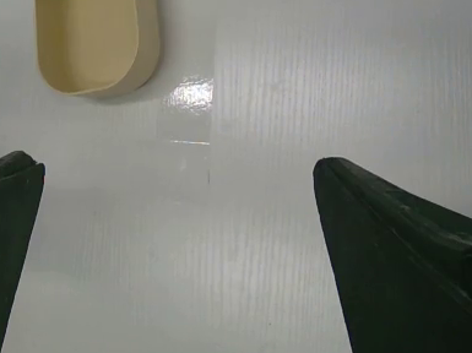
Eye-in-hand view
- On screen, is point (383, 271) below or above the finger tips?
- below
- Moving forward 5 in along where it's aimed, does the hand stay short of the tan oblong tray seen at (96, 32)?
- yes
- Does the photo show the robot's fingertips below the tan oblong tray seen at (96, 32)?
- yes
